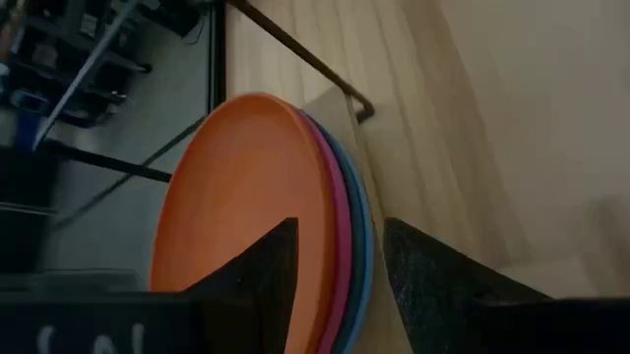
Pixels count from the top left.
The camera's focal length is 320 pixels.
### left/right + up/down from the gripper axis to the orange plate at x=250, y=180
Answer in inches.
2.3 to the left, 1.0 down

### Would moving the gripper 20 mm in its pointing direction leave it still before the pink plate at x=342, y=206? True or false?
True.

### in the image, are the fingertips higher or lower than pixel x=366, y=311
Higher.

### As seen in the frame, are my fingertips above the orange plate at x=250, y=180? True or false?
False.

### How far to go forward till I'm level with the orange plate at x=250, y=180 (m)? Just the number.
0.123

